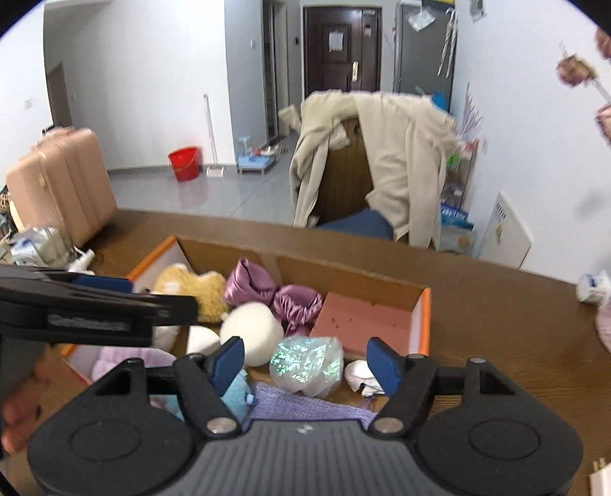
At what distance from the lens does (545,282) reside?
37.7cm

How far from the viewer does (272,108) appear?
3.09 meters

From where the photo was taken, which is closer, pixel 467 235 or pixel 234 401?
pixel 234 401

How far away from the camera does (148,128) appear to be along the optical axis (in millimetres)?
2483

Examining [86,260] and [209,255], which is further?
[86,260]

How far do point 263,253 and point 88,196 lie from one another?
0.43 meters

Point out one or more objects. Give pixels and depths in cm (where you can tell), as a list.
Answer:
- orange-edged cardboard box (344, 273): 30.8 cm
- iridescent bag (306, 363): 23.6 cm
- pink suitcase (61, 183)
- lavender cloth (306, 405): 22.9 cm

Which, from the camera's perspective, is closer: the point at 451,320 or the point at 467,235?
the point at 451,320

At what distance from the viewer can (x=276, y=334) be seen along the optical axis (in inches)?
10.38

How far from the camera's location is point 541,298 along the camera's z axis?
349mm

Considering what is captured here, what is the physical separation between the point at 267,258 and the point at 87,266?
36.4 centimetres

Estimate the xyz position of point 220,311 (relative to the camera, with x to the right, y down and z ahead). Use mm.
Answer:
(-96, 40, 304)

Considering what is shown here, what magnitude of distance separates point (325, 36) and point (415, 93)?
222.5cm

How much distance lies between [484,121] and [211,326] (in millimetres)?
1747

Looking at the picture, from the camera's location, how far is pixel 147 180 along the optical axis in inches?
105.63

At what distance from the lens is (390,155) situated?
0.80 metres

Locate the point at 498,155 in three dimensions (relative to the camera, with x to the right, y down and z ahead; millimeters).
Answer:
(936, -589, 1067)

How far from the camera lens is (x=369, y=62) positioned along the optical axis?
324.3 centimetres
